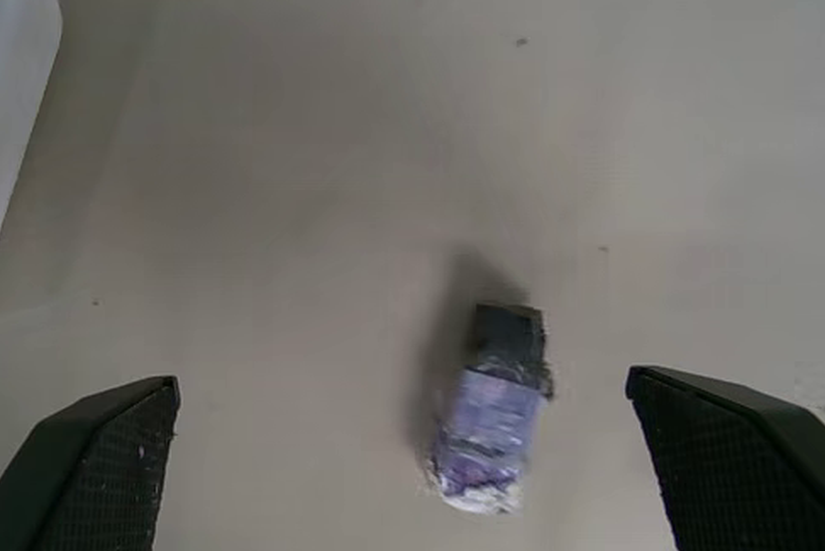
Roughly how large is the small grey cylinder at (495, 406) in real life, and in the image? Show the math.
Actual span ≈ 4.5 cm
Edge pixels: (464, 509), (526, 306)
Span in pixels = sqrt((526 - 464)^2 + (509 - 306)^2) = 212 px
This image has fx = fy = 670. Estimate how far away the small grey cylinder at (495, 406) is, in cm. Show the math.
Distance from the camera = focal length * actual span / span in pixels = 670 * 4.5 / 212 = 14.2 cm
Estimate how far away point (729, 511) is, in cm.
7.8
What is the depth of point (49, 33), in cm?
13.4
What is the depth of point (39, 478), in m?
0.067
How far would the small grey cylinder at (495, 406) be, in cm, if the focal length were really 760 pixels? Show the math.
Distance from the camera = focal length * actual span / span in pixels = 760 * 4.5 / 212 = 16.1 cm
